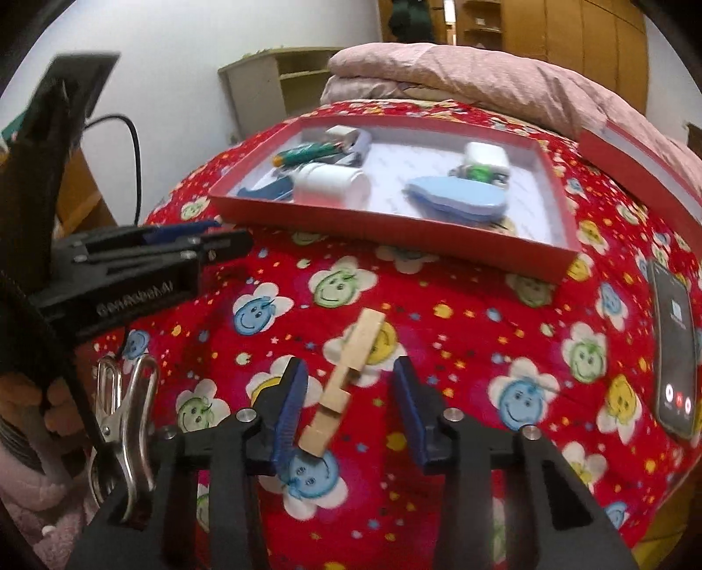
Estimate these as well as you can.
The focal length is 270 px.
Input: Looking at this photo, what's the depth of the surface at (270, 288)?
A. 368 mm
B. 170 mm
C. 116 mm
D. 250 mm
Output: B
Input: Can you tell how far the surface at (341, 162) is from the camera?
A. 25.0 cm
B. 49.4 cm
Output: A
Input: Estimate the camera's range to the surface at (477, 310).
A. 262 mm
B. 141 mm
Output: B
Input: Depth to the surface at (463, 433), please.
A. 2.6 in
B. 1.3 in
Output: A
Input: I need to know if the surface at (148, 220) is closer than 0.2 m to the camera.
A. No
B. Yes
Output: A
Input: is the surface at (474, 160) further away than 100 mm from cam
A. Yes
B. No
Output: A
